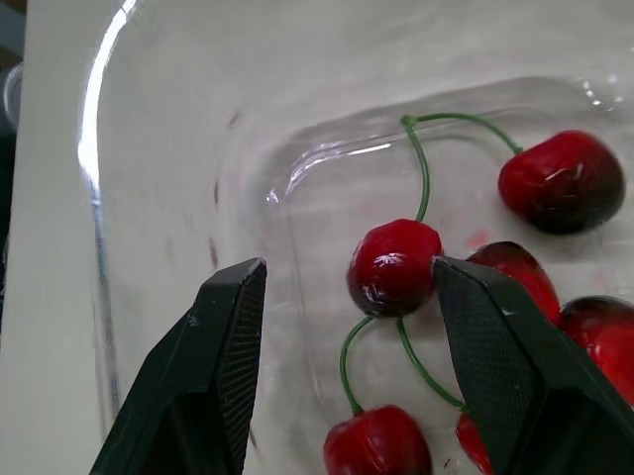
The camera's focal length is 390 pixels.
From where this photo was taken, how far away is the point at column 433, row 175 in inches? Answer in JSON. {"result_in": 5}
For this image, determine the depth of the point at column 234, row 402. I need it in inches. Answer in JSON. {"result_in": 3}
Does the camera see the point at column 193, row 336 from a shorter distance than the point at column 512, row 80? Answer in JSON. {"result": true}
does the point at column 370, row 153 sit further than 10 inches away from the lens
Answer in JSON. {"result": false}
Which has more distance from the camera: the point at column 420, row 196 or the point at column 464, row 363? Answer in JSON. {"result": "point at column 420, row 196"}
